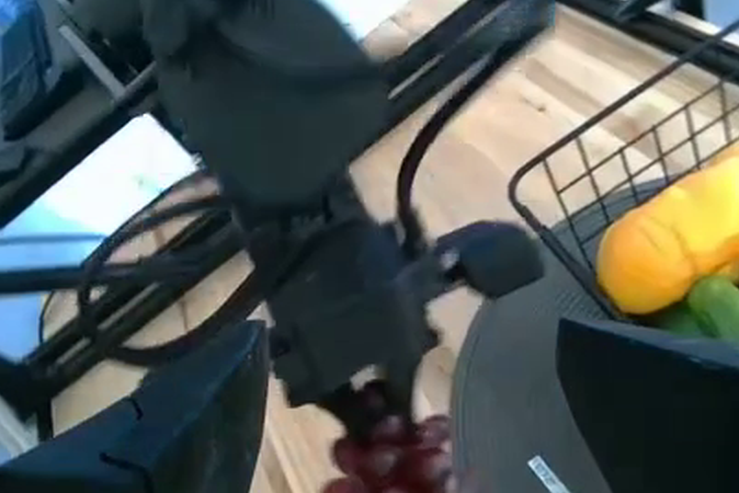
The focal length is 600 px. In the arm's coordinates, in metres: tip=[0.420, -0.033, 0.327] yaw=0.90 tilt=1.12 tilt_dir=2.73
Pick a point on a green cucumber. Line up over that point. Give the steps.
Green cucumber: at (730, 321)
Spot straight below the gripper: below the picture
Gap right in the picture: about 0.085 m
Gap up in the picture: about 0.121 m
Picture right, in the arm's axes = (cos(yaw), sin(yaw)) = (cos(0.90), sin(0.90)) = (0.622, 0.783)
Picture up, in the arm's axes = (-sin(yaw), cos(yaw)) = (-0.783, 0.622)
Move = gap right * picture right + gap up * picture up = 0.085 * (0.622, 0.783) + 0.121 * (-0.783, 0.622) = (-0.042, 0.142) m
New position = tip + move = (0.420, -0.033) + (-0.042, 0.142) = (0.378, 0.109) m
Distance to move = sqrt((-0.042)^2 + 0.142^2) = 0.148 m
Lined up to begin with (within 0.02 m)? 0.148 >= 0.02, so no
